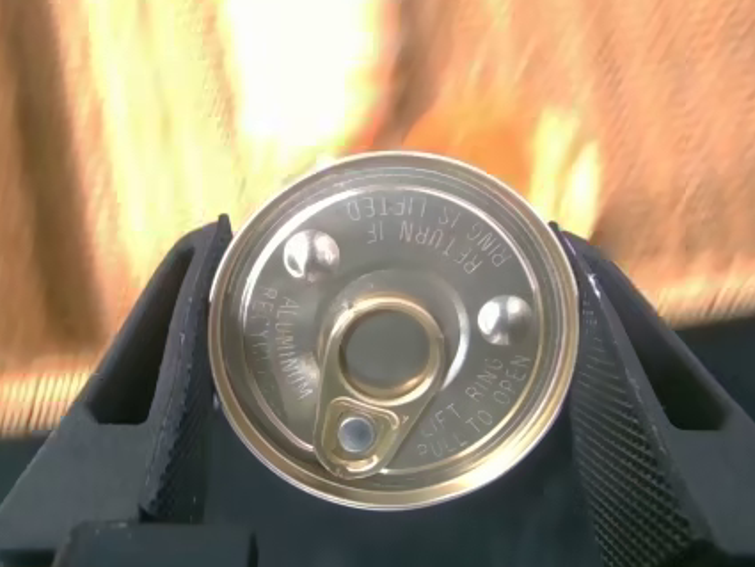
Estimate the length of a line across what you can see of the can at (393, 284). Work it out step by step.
True size ≈ 7.1 cm
Edges: (393, 151), (393, 509)
Size in the image = 509 − 151 = 358 px
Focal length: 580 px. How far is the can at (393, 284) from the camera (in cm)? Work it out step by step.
Depth = focal length × true size / size in the image = 580 × 7.1 / 358 = 11.5 cm
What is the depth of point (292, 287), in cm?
11.3
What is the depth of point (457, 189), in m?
0.11
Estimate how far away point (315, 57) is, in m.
0.25
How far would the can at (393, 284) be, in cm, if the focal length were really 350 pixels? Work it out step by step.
Depth = focal length × true size / size in the image = 350 × 7.1 / 358 = 6.9 cm
